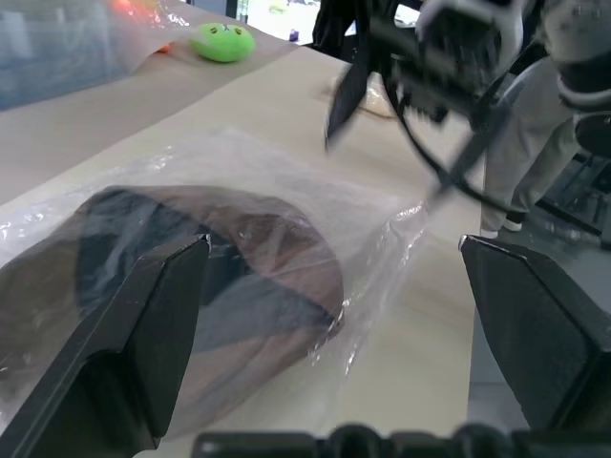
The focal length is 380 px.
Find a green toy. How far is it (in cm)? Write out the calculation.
Location: (217, 42)
Edge pixels: (190, 42), (254, 42)
Span in the image = 254 - 190 = 64 px
Actual span ≈ 9.7 cm
Distance = focal length × actual span / span in the image = 380 × 9.7 / 64 = 57.6 cm
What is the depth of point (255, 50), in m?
0.640
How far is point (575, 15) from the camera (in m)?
0.228
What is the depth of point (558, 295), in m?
0.068
